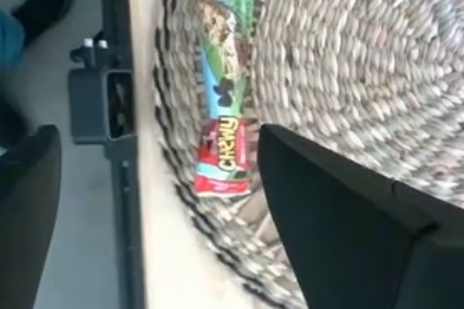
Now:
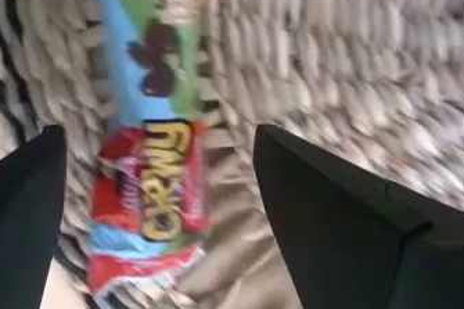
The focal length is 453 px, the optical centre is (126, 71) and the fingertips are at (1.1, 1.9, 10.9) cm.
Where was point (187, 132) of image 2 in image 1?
[237, 122]
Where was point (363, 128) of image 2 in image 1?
[325, 132]
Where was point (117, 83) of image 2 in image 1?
[209, 104]
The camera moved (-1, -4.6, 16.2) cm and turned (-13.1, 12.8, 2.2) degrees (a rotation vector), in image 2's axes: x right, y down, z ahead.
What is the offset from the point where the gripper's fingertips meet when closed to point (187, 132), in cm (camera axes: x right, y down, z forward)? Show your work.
Same point in image 1: (237, 122)
Lens distortion: small
Corrected for the turn = (237, 122) rotated by (13.1, -12.8, -2.2) degrees = (133, 15)
Parallax in y = 15 - 132 = -117 px
Pixels from centre = 15 - 71 = -56 px
Depth = (focal length · move down - pixels from centre · move ahead) / parallax = (453 · (-4.6) - (-56) · 16.2) / (-117) = (-2083.8 - (-907.2)) / (-117) = -1176.6 / (-117) = 10.1 cm
Right of the camera = (x - centre x) · depth / focal length = (187 - 126) · 10.1 / 453 = 1.4 cm
Down from the camera = (y - centre y) · depth / focal length = (132 - 71) · 10.1 / 453 = 1.4 cm
From the fingertips = (right, down, depth) - fingertips = (1.4, 1.4, 10.1) - (1.1, 1.9, 10.9) = (0.3, -0.5, -0.8) cm
Is that point where the fingertips would close? yes
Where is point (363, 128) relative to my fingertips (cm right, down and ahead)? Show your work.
Same point in image 1: (325, 132)
Lens distortion: small
Corrected for the turn = (325, 132) rotated by (13.1, -12.8, -2.2) degrees = (213, 22)
Parallax in x = 213 - 363 = -150 px
Pixels from centre = 213 - 126 = 87 px
Depth = (focal length · move right - pixels from centre · move ahead) / parallax = (453 · (-1) - 87 · 16.2) / (-150) = (-453 - 1409.4) / (-150) = -1862.4 / (-150) = 12.4 cm
Right of the camera = (x - centre x) · depth / focal length = (363 - 126) · 12.4 / 453 = 6.5 cm
Down from the camera = (y - centre y) · depth / focal length = (128 - 71) · 12.4 / 453 = 1.6 cm
From the fingertips = (right, down, depth) - fingertips = (6.5, 1.6, 12.4) - (1.1, 1.9, 10.9) = (5.4, -0.3, 1.5) cm
Is that point where the fingertips would close? no
